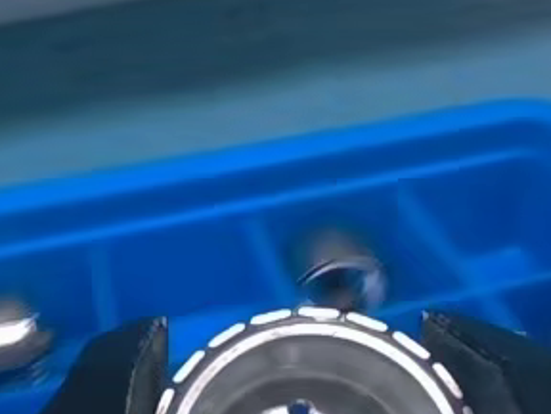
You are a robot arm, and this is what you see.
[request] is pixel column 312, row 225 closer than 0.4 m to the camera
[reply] Yes
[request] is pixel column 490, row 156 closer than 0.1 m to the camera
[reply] No
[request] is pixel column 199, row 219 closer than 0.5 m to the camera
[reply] Yes
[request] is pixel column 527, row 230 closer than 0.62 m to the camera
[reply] Yes
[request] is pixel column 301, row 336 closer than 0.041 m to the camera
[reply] No
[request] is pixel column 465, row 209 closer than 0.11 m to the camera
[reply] No
